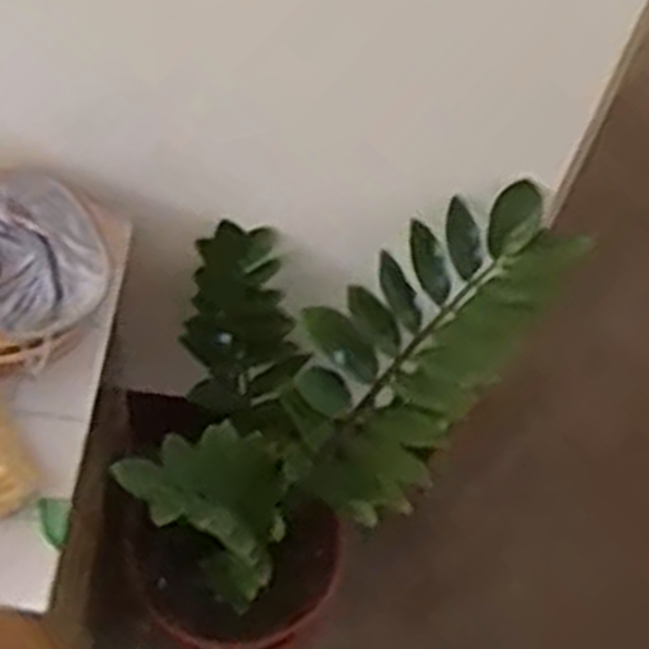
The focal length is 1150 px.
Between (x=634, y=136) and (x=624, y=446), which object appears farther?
(x=634, y=136)

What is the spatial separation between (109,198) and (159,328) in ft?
0.96

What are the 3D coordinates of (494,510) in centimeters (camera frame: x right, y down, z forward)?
(24.7, 27.2, 169.9)

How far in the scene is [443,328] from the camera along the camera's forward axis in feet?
3.68

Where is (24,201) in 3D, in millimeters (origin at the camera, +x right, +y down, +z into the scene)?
(-278, -114, 1048)

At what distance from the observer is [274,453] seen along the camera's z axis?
1.15 m

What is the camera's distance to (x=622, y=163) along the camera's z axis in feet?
6.51

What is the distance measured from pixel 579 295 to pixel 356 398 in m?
0.86

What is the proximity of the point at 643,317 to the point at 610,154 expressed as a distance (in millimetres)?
295

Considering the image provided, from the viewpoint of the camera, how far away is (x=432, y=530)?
1644 mm

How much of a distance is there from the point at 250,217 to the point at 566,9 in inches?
14.55

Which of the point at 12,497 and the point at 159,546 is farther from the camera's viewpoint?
the point at 159,546

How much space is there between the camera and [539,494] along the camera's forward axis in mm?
1737

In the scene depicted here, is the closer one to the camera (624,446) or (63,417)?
(63,417)

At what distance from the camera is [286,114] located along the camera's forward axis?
3.492 feet

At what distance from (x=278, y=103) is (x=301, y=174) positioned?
71 mm

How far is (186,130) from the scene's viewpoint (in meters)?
1.09

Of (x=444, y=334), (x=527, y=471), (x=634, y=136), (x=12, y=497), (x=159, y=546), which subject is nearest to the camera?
(x=12, y=497)

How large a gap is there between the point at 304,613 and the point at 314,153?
0.60 meters

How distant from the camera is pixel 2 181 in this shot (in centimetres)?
107.5

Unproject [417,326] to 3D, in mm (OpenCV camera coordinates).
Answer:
(91, 2, 1129)

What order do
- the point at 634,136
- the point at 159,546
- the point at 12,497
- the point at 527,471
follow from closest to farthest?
the point at 12,497
the point at 159,546
the point at 527,471
the point at 634,136

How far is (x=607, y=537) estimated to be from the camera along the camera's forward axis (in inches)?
68.19
